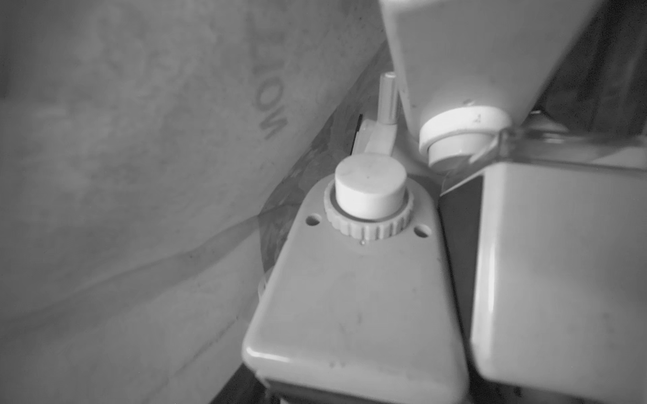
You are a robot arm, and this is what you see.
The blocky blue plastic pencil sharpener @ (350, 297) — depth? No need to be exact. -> Roughly 0.07 m from the viewpoint.
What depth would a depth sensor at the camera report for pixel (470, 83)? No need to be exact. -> Around 0.08 m.
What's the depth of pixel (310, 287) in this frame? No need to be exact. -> The depth is 0.07 m.
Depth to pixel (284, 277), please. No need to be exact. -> Maybe 0.08 m.
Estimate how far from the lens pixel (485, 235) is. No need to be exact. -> 0.06 m.
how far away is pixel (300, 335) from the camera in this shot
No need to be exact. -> It's 0.06 m away.
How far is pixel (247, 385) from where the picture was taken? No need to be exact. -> Estimated at 0.07 m.
